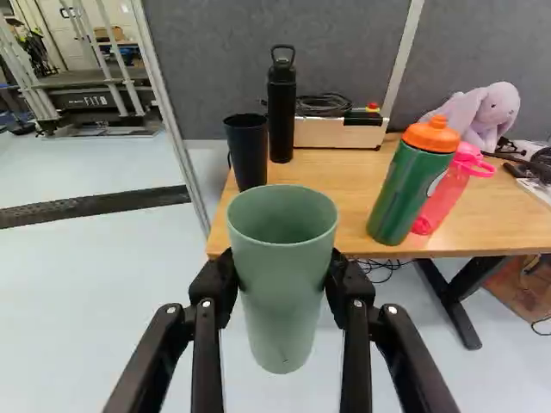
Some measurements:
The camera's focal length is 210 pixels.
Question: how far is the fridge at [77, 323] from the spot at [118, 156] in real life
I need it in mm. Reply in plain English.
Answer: I don't see the fridge anywhere in the frame.

Question: How far is the spot at [96, 354] from where the picture was taken (mm)? Reply in plain English.
Answer: Roughly 852mm from the viewpoint.

Question: At which pixel can you see the floor, and how far away, in mm?
Answer: [86, 302], 1018mm

Question: Of the green bottle and the spot at [193, 313], which has the smaller depth? Reply in plain English.
Answer: The nearer one is the spot at [193, 313].

Question: Next: depth of the spot at [204, 13] minus depth of the dark cup at [247, 152]. I need it in mm. Reply in plain English.
Answer: The spot at [204, 13] is 197mm farther back.

Question: At which pixel can you see a green cup, and how far away, in mm?
Answer: [282, 331], 159mm

